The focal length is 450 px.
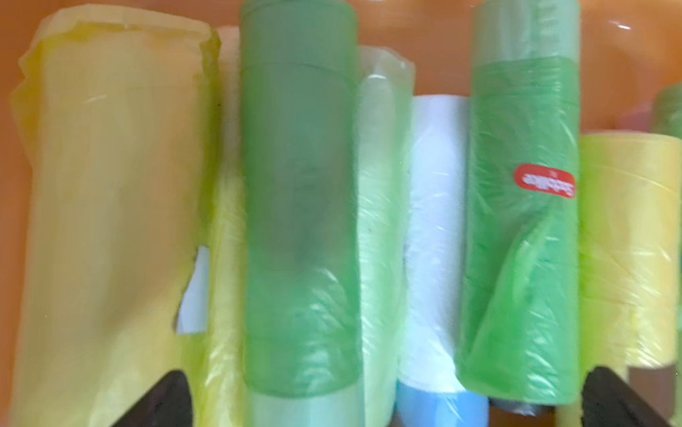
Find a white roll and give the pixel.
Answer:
[436, 237]

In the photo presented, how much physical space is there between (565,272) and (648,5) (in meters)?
0.177

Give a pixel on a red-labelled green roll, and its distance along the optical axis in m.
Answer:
[522,271], 0.159 m

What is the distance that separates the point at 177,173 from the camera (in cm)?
13.3

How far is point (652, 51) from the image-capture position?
0.830 ft

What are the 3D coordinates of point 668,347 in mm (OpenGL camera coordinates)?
(124, -46, -166)

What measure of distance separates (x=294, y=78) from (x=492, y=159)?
0.081 m

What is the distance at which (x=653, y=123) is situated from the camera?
198 mm

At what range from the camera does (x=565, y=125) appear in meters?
0.161

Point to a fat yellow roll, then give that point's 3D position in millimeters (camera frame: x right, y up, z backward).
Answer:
[107, 201], at (-61, 4, -126)

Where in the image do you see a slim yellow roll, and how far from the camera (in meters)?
(631, 237), 0.165 meters

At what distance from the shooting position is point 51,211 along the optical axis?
0.423 feet

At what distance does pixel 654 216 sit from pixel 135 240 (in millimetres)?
178

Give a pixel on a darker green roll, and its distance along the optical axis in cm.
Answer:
(300, 201), 14.5 cm

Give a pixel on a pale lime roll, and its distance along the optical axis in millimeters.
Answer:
[384,237], 183 millimeters

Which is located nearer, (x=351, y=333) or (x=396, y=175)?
(x=351, y=333)

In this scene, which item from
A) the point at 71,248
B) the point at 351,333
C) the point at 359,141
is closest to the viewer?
the point at 71,248

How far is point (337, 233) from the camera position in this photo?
14.5 centimetres

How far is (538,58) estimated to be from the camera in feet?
0.518

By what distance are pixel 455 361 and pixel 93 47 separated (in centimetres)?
16.2

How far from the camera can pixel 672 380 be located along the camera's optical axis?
16.7 centimetres

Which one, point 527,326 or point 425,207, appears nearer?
point 527,326

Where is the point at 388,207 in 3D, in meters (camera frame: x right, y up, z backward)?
(0.020, 0.003, -0.183)
